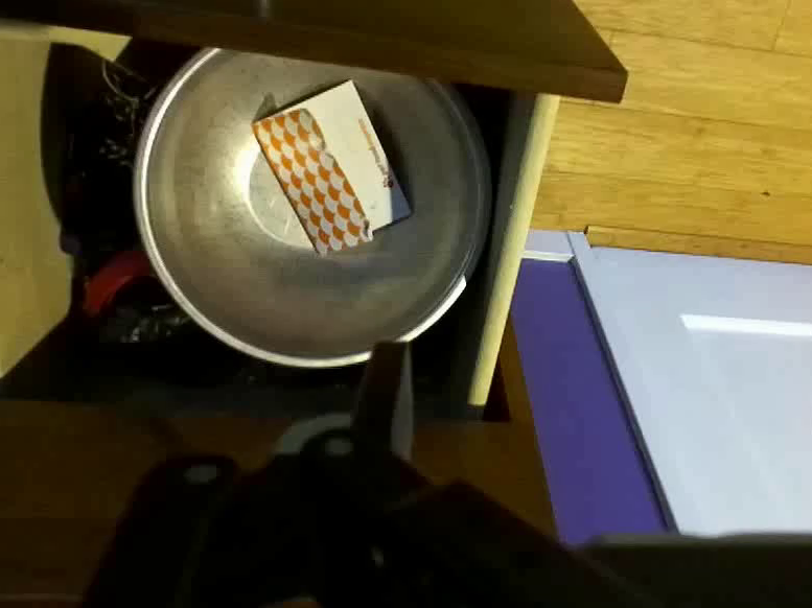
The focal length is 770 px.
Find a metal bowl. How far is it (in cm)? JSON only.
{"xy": [414, 287], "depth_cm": 47.3}
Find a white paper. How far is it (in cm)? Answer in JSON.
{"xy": [363, 155], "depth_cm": 48.2}
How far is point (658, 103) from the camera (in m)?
1.44
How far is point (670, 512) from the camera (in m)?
0.99
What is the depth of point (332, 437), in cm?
11.6
